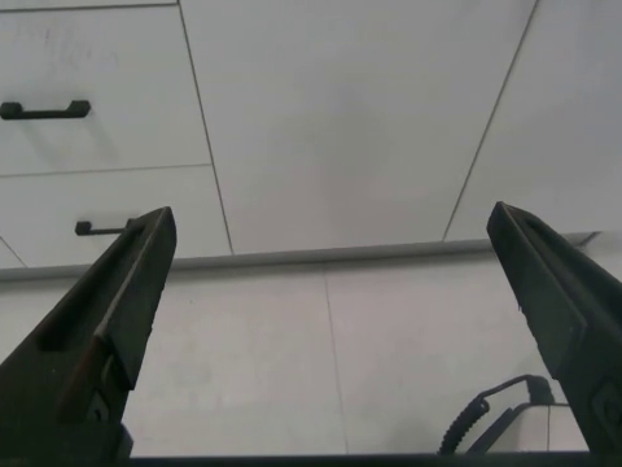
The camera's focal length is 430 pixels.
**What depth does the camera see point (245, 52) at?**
~48.9 cm

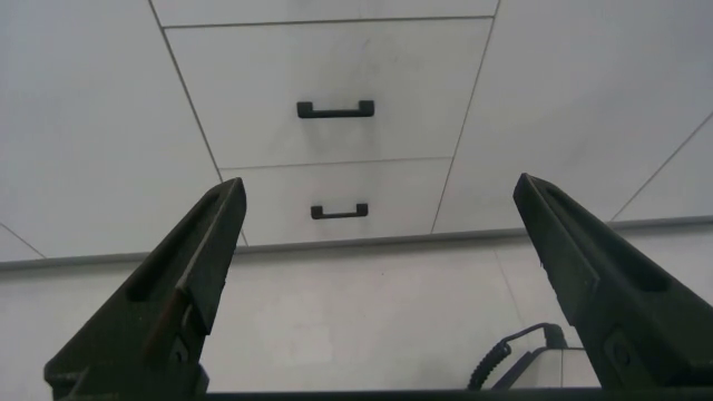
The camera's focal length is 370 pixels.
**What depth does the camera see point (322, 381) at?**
~66.9 cm

